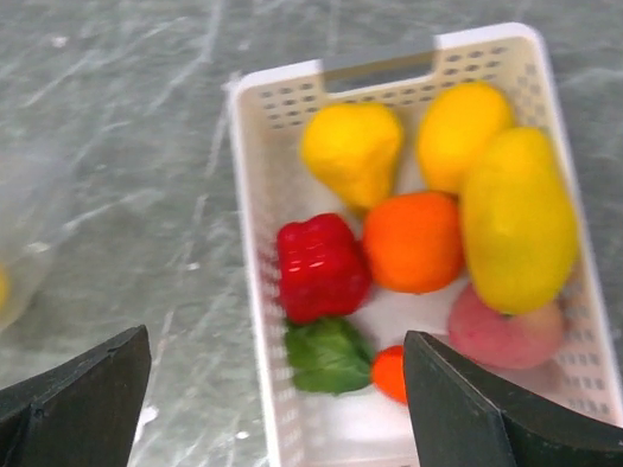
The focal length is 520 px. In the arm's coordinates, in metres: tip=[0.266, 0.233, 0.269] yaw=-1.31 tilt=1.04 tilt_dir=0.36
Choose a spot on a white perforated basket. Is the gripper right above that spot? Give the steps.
White perforated basket: at (307, 98)
Going straight down, the gripper lands at: (346, 352)
Gap right in the image: about -0.022 m
Gap up in the image: about 0.183 m
Image right, in the arm's axes = (cos(yaw), sin(yaw)) = (cos(-1.31), sin(-1.31)) = (0.258, -0.966)
Image up, in the arm's axes = (-sin(yaw), cos(yaw)) = (0.966, 0.258)
Move = gap right * image right + gap up * image up = -0.022 * (0.258, -0.966) + 0.183 * (0.966, 0.258) = (0.171, 0.068) m
New position = tip + move = (0.266, 0.233) + (0.171, 0.068) = (0.437, 0.301) m
Length of the move = sqrt(0.171^2 + 0.068^2) = 0.184 m
Lined up (within 0.02 m)? 0.184 >= 0.02, so no
